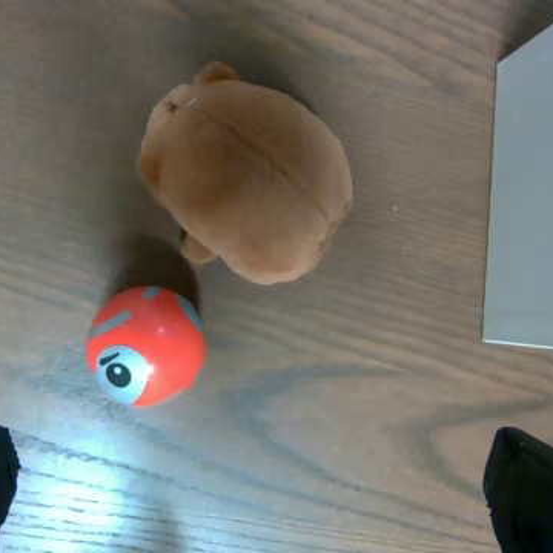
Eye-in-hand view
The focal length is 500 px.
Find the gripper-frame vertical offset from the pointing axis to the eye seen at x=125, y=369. down by 6.3 centimetres
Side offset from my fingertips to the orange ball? left by 4.3 centimetres
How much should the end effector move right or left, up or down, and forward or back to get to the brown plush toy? right by 0.1 centimetres; up by 2.0 centimetres; forward by 14.5 centimetres
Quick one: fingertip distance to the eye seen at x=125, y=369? 13.8 centimetres
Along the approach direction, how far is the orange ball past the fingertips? 11.6 centimetres
